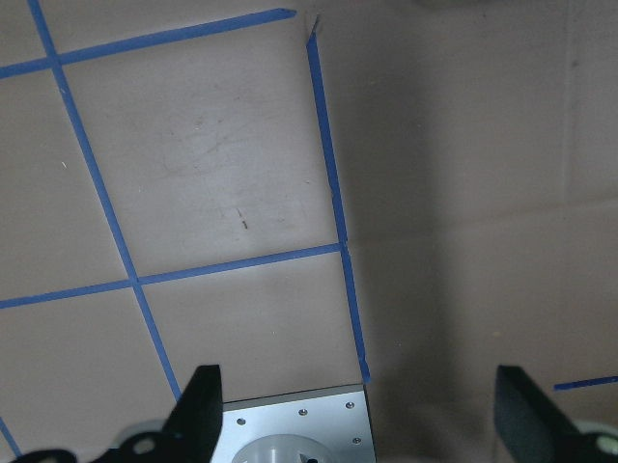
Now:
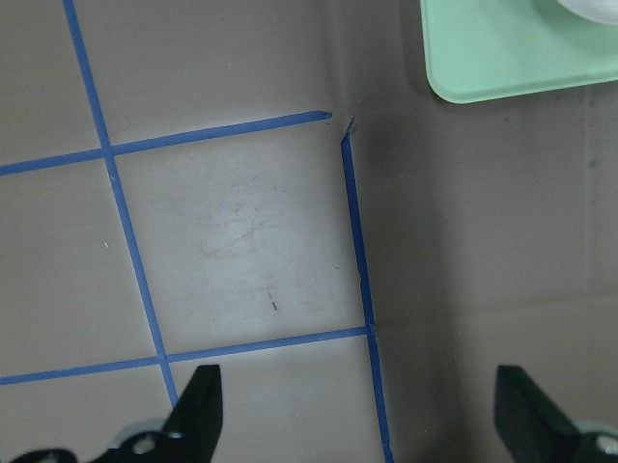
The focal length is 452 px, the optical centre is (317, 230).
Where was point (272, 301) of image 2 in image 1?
[242, 219]
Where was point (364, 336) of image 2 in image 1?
[337, 252]
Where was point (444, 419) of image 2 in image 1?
[419, 332]
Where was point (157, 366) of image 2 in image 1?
[130, 289]
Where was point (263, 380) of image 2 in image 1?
[238, 300]
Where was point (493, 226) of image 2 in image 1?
[469, 134]
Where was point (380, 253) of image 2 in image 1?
[352, 166]
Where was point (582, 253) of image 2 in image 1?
[560, 161]
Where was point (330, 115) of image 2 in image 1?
[294, 13]
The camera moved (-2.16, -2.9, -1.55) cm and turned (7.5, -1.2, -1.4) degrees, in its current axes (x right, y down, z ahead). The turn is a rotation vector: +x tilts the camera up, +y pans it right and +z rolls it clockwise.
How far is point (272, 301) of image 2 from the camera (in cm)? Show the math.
Match in image 1: (242, 219)
Lens distortion: small
Corrected for the turn = (242, 219) rotated by (-7.5, 1.2, 1.4) degrees = (251, 277)
Disparity in y = 277 - 301 = -24 px
Pixels from centre = 277 - 230 = 47 px
Depth = (focal length · move down - pixels from centre · move ahead) / disparity = (452 · (-2.9) - 47 · (-1.55)) / (-24) = (-1310.8 - (-72.85)) / (-24) = -1237.95 / (-24) = 51.6 cm
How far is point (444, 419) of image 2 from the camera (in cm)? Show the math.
Match in image 1: (419, 332)
Lens distortion: small
Corrected for the turn = (419, 332) rotated by (-7.5, 1.2, 1.4) degrees = (430, 400)
Disparity in y = 400 - 419 = -19 px
Pixels from centre = 400 - 230 = 170 px
Depth = (focal length · move down - pixels from centre · move ahead) / disparity = (452 · (-2.9) - 170 · (-1.55)) / (-19) = (-1310.8 - (-263.5)) / (-19) = -1047.3 / (-19) = 55.1 cm
